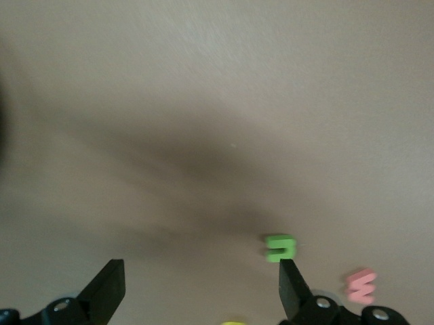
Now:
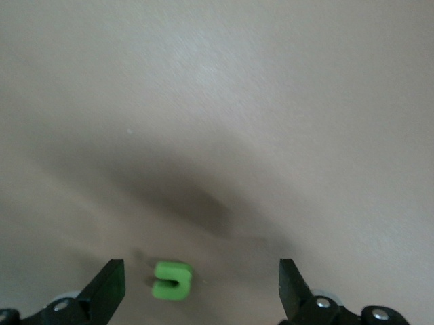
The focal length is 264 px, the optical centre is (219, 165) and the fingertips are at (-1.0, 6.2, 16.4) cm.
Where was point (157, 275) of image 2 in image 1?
[270, 246]
